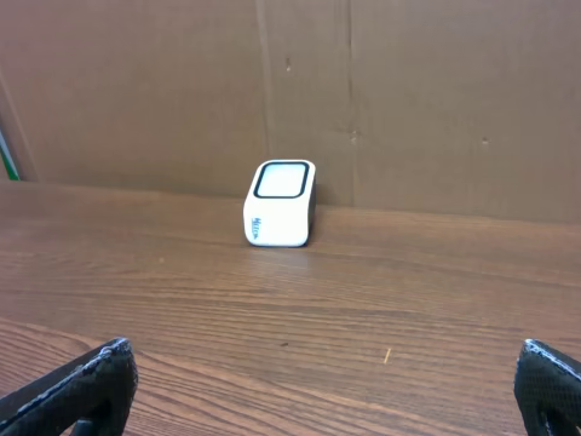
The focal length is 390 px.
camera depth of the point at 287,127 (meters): 0.65
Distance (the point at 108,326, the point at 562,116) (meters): 0.61
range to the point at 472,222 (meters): 0.56
